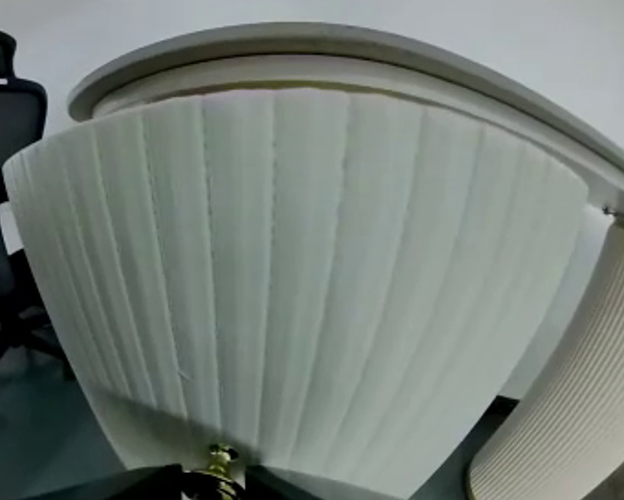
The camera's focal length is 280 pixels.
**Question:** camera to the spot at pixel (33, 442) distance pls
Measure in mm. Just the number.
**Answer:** 395

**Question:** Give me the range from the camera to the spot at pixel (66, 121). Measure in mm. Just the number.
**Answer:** 728

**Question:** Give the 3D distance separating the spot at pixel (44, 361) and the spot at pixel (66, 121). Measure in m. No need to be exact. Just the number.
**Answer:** 0.93

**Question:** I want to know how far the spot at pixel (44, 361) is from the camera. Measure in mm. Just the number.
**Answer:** 673

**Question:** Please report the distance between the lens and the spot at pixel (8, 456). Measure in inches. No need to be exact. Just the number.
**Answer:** 12

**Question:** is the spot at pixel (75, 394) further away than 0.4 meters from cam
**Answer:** yes

